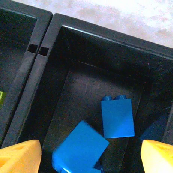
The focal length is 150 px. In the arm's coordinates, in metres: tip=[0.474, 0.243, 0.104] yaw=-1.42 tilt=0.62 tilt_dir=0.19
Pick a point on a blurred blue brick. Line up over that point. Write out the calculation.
Blurred blue brick: pixel (79, 148)
Spot straight below the gripper: (92, 139)
Offset right in the image ≈ -0.010 m
Offset up in the image ≈ -0.008 m
Image right, in the arm's axes = (cos(yaw), sin(yaw)) = (cos(-1.42), sin(-1.42)) = (0.150, -0.989)
Image up, in the arm's axes = (-sin(yaw), cos(yaw)) = (0.989, 0.150)
Move = offset right × image right + offset up × image up = -0.010 × (0.150, -0.989) + (-0.008) × (0.989, 0.150) = (-0.009, 0.009) m
Target = tip + move = (0.474, 0.243) + (-0.009, 0.009) = (0.465, 0.252) m
Distance to move = √((-0.009)² + 0.009²) = 0.013 m
Lined up to begin with (within 0.02 m)? 0.013 < 0.02, so yes
